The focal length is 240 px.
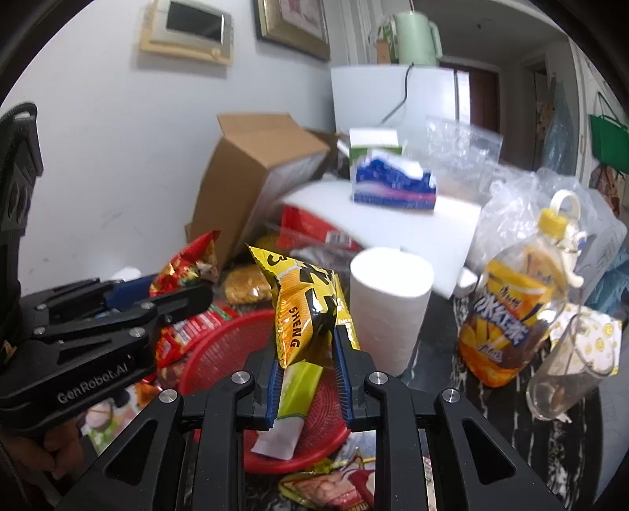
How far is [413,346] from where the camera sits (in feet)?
0.747

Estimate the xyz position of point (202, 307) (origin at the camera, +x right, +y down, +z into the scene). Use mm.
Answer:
(-67, 24, 139)

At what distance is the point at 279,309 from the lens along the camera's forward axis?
106 millimetres

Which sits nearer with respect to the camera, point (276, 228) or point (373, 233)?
point (373, 233)

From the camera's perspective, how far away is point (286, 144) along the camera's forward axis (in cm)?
35.2

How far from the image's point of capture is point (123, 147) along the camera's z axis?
0.260 meters

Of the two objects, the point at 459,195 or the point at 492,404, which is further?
the point at 459,195

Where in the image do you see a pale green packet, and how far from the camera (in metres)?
(293,397), 0.207 metres

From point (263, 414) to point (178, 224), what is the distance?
43.3cm

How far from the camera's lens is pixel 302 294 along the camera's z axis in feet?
0.366

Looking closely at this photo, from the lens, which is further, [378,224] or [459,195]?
[459,195]

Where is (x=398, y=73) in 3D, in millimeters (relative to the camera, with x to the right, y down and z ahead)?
(301, -663, 581)

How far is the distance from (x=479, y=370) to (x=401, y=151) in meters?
0.473

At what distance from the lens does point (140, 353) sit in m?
0.072

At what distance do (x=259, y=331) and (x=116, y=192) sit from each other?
308 mm

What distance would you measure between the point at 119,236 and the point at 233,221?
194 millimetres

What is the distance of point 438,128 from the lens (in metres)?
0.392

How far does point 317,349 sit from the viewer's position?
115 mm
